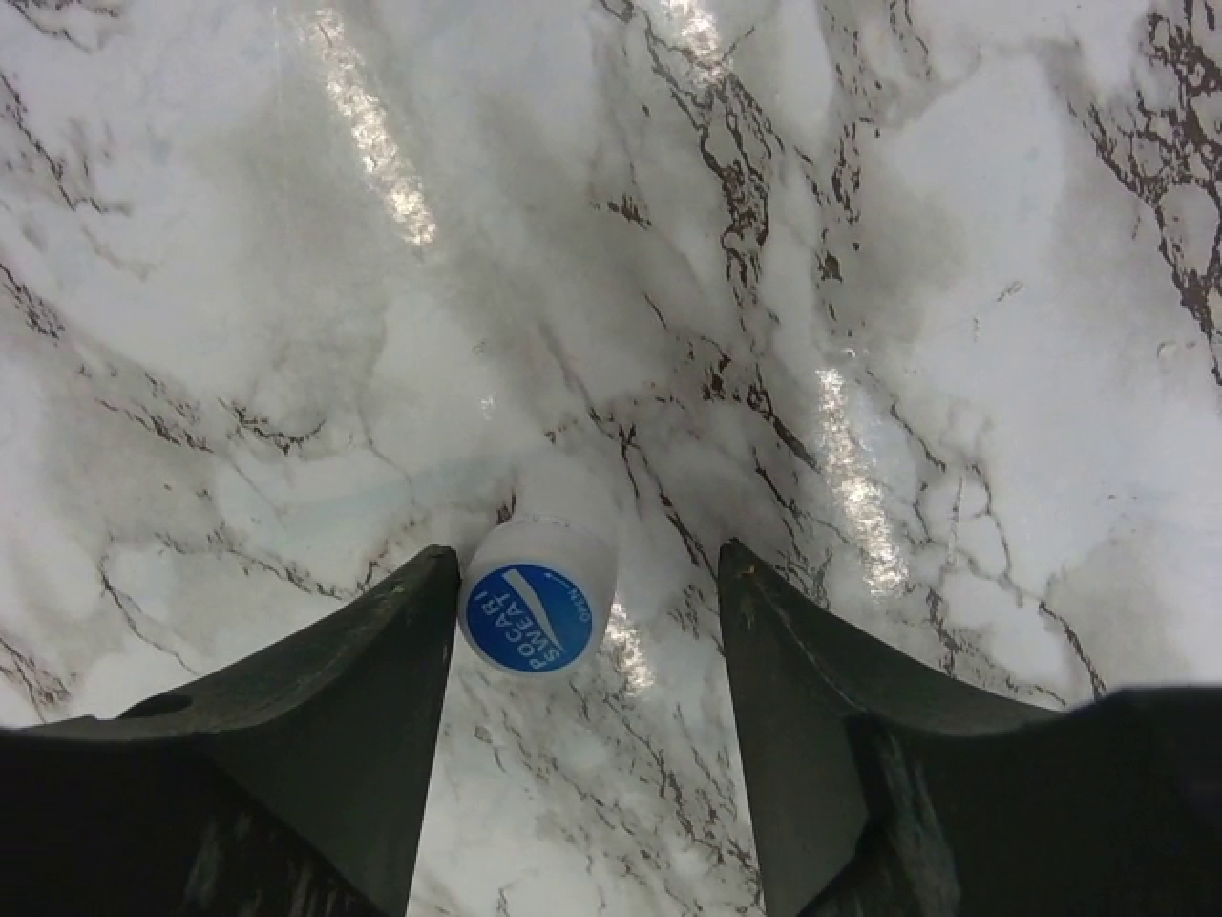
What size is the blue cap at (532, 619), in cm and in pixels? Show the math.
True size ≈ 2.3 cm
Opposite edges: (471, 589), (587, 647)
Size in pixels = √((587 − 471)² + (647 − 589)²) = 130 px
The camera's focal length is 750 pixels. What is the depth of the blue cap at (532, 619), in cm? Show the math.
Distance = focal length × true size ÷ size in pixels = 750 × 2.3 ÷ 130 = 13.3 cm
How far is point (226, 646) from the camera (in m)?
0.172
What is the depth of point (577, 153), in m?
0.126
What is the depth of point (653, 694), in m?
0.166
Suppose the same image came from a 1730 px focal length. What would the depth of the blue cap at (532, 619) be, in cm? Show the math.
Distance = focal length × true size ÷ size in pixels = 1730 × 2.3 ÷ 130 = 30.6 cm
